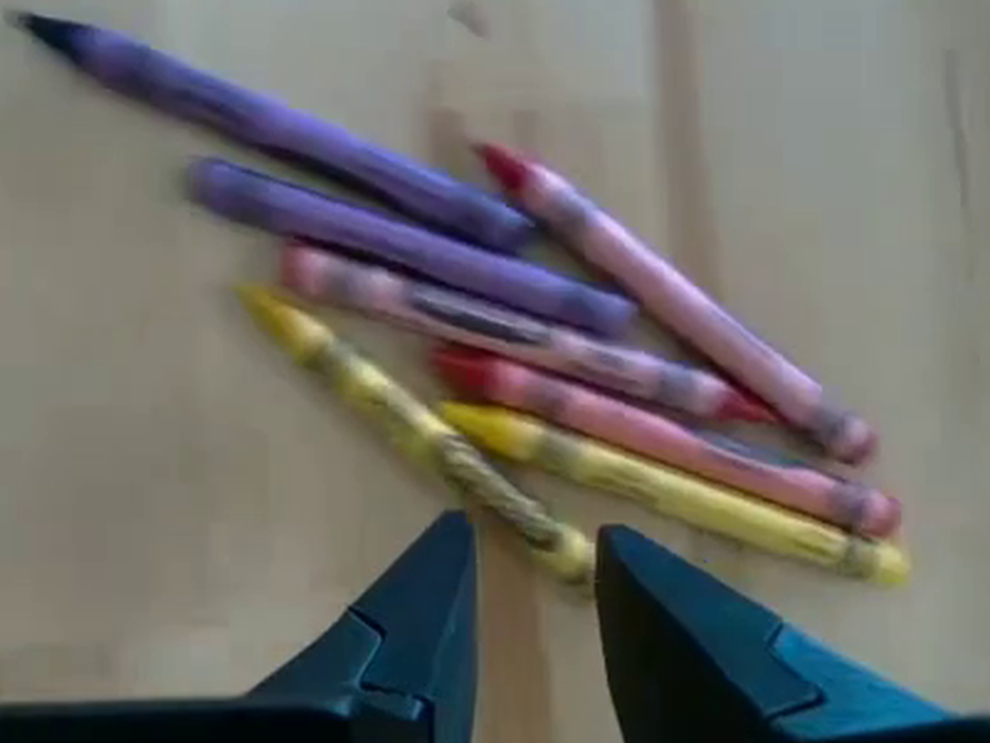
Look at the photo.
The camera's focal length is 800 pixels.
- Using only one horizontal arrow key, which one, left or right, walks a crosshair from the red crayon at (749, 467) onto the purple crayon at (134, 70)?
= left
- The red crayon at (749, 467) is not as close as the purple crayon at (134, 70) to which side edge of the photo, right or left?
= left
